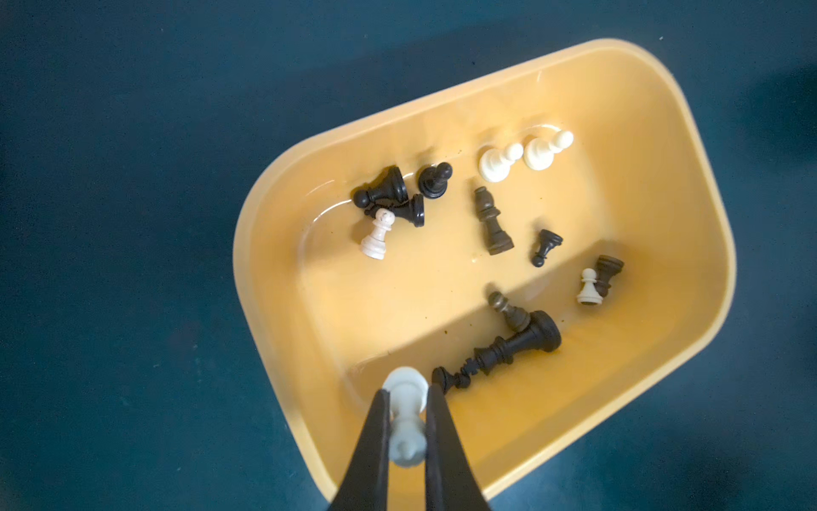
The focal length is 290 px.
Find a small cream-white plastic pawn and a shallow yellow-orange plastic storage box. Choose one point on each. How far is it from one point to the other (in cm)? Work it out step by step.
Small cream-white plastic pawn: at (407, 424), depth ≈ 8.1 cm
Shallow yellow-orange plastic storage box: at (662, 199), depth ≈ 17.2 cm
Gap in the image plane ≈ 17.2 cm
Depth gap = 17.2 - 8.1 = 9.1 cm
Distance = √(gap in the image plane² + depth gap²) = √(17.2² + 9.1²) = 19.5 cm
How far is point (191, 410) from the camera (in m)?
0.160
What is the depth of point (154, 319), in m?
0.159
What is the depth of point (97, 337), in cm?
15.3
